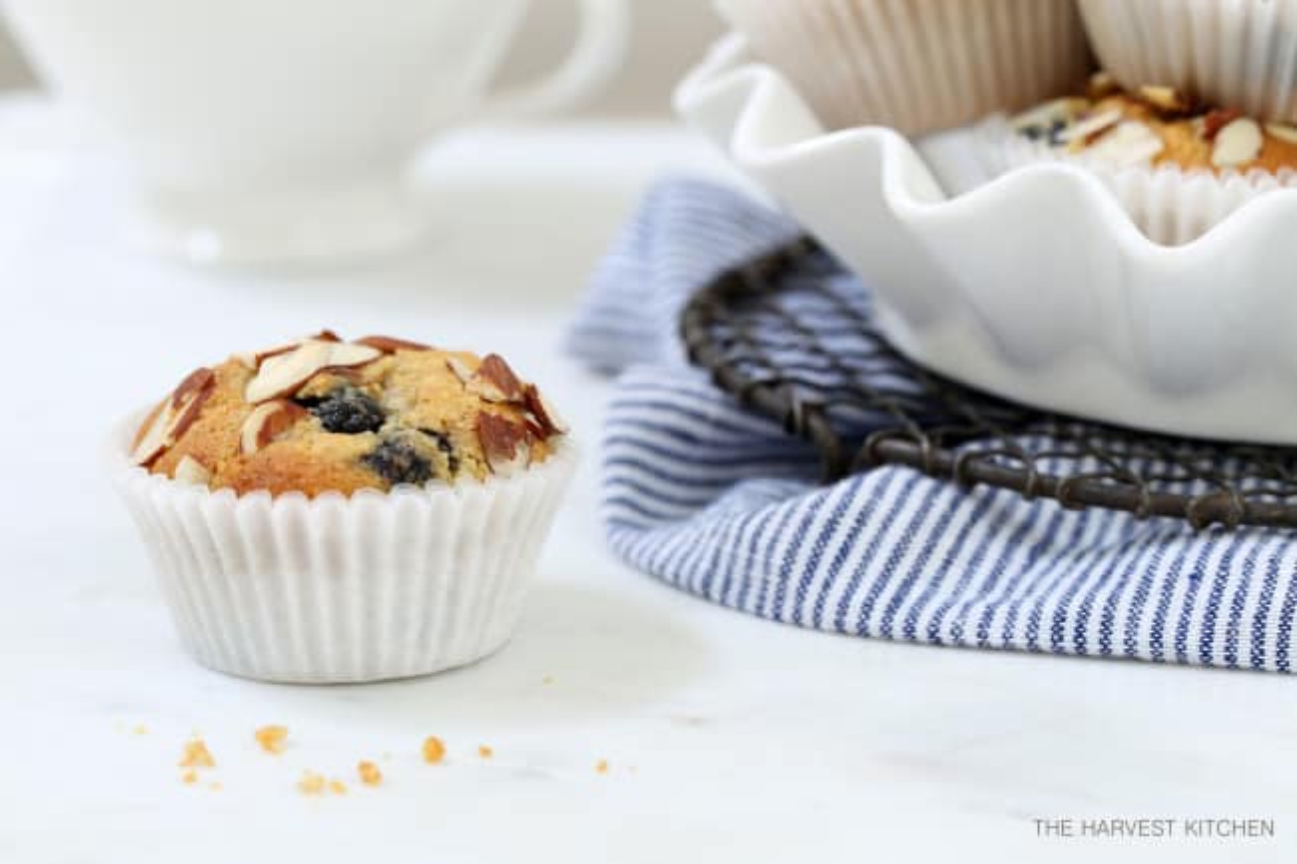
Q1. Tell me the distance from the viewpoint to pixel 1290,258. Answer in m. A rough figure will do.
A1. about 0.48 m

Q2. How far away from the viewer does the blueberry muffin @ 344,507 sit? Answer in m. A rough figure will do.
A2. about 0.46 m

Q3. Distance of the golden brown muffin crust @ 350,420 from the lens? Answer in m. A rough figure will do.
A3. about 0.47 m

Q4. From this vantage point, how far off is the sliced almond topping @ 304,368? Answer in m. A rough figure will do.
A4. about 0.48 m

